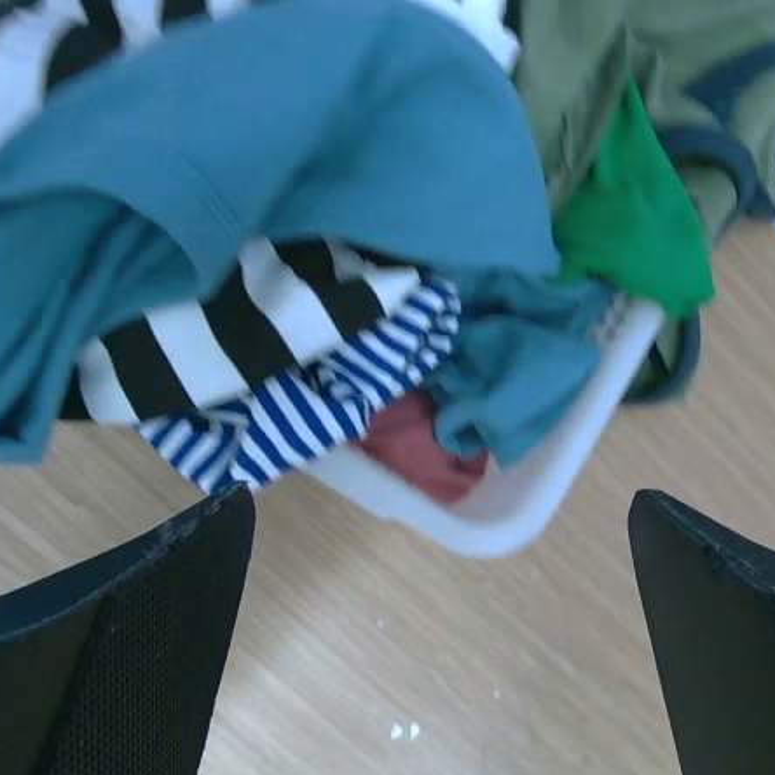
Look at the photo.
The teal cloth at pixel (517, 370): still ahead of the fingertips after they advance 8 cm in the direction they face? Reply YES or NO.
=> YES
4 cm forward along the gripper axis — would that still leave it short of the white basket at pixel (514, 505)? Reply YES or NO.
=> YES
Is the teal cloth at pixel (517, 370) to your left, gripper-wise? Reply YES or NO.
=> NO
